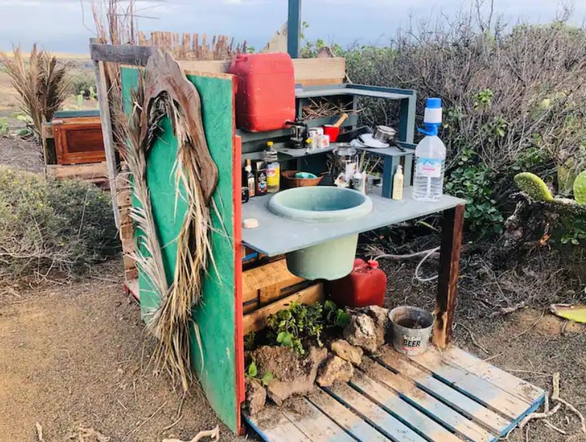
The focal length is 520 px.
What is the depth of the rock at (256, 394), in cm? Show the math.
Opposite edges: (254, 378), (253, 416)
Real size ≈ 18.8 cm
Size in pixels = sqrt((254 - 253)^2 + (416 - 378)^2) = 38 px
Distance from the camera = focal length * real size / size in pixels = 520 * 18.8 / 38 = 257.3 cm
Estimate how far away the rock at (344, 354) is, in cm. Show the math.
Opposite edges: (330, 342), (361, 359)
Real size ≈ 20.7 cm
Size in pixels = sqrt((361 - 330)^2 + (359 - 342)^2) = 35 px
Distance from the camera = focal length * real size / size in pixels = 520 * 20.7 / 35 = 307.5 cm
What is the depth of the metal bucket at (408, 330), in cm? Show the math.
Opposite edges: (410, 305), (410, 355)
Real size ≈ 30.2 cm
Size in pixels = 355 - 305 = 50 px
Distance from the camera = focal length * real size / size in pixels = 520 * 30.2 / 50 = 314.1 cm
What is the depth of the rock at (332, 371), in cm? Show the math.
Opposite edges: (318, 373), (353, 373)
Real size ≈ 19.8 cm
Size in pixels = 353 - 318 = 35 px
Distance from the camera = focal length * real size / size in pixels = 520 * 19.8 / 35 = 294.2 cm
